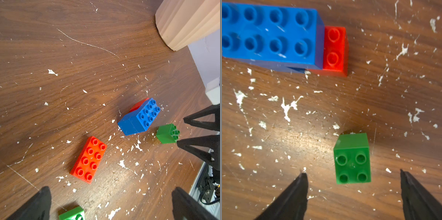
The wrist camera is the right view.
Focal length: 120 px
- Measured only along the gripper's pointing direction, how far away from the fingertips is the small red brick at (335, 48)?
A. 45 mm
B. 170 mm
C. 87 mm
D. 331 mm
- A
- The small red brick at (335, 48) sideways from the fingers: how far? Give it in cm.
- 1.3 cm left
